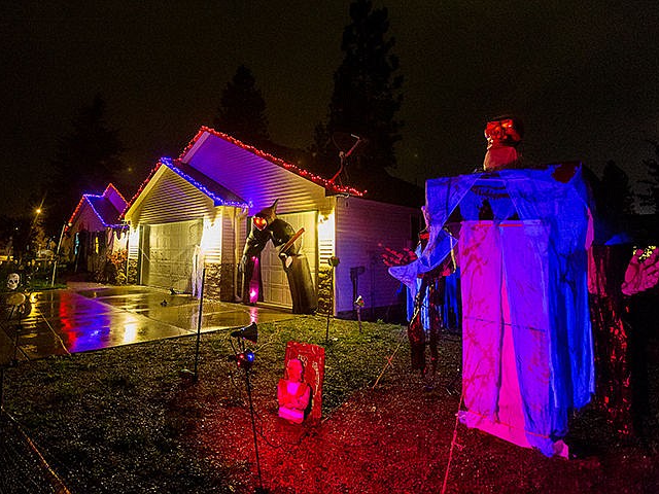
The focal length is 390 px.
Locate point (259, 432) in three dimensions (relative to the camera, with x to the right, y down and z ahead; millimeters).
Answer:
(-683, 1819, 3749)

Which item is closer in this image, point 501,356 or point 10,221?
point 501,356

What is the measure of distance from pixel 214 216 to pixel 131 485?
10.8m

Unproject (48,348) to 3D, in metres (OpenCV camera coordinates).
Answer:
(-5.01, 1.81, 6.72)

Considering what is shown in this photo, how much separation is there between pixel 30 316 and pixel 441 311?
33.3 feet

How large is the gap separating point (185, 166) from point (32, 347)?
959cm

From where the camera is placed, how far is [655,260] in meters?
3.57

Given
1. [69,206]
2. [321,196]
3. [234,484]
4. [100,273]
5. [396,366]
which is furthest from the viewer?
[69,206]

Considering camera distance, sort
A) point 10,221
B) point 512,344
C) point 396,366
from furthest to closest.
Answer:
point 10,221 → point 396,366 → point 512,344

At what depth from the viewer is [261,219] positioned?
10.7 m

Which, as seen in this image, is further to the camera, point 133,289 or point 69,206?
point 69,206

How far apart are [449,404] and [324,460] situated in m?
1.85

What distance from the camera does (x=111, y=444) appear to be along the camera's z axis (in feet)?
11.5

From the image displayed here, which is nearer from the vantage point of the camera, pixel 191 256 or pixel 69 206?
pixel 191 256

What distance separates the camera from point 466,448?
3537mm

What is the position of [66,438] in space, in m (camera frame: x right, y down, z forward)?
(-2.49, 1.81, 3.57)

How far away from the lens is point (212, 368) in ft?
18.8

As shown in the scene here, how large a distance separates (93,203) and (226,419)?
901 inches

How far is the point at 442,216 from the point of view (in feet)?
12.3

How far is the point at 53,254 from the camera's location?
22282 millimetres

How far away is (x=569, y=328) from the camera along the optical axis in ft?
11.8

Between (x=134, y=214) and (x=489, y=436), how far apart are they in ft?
58.3

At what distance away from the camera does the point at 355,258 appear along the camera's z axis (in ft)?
36.6
